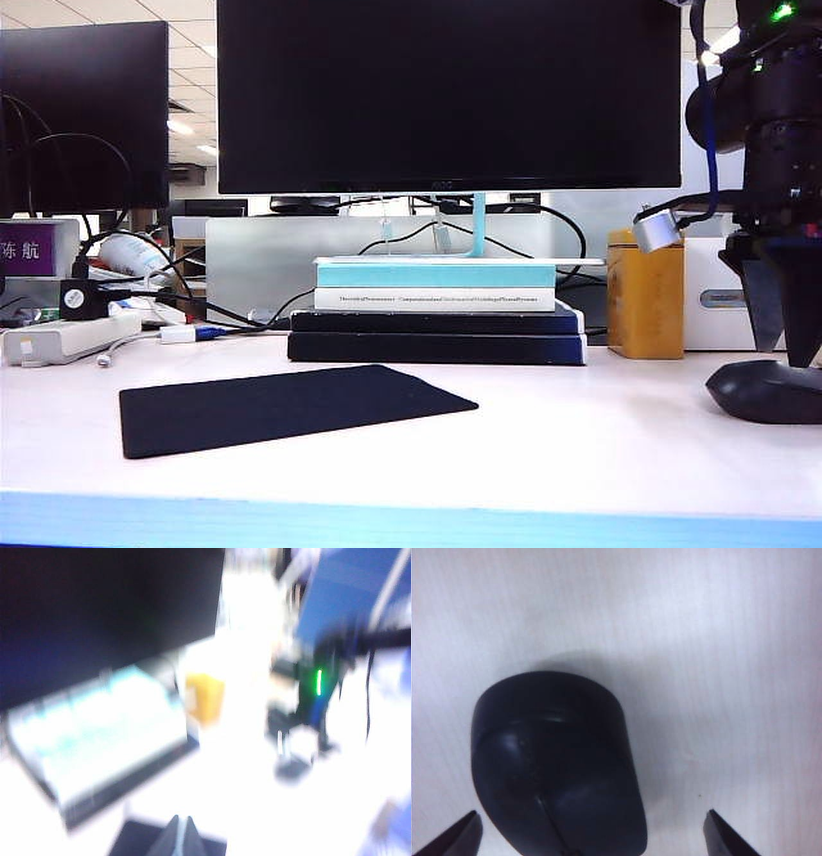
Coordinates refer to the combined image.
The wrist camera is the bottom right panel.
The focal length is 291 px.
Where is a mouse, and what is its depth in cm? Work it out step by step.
Location: (556, 763)
Opposite edges: (471, 763), (632, 763)
Apparent span = 632 − 471 = 161 px
Real span ≈ 5.6 cm
Depth = focal length × real span ÷ apparent span = 291 × 5.6 ÷ 161 = 10.1 cm
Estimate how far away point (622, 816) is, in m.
0.110
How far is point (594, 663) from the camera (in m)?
0.119
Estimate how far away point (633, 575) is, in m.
0.107
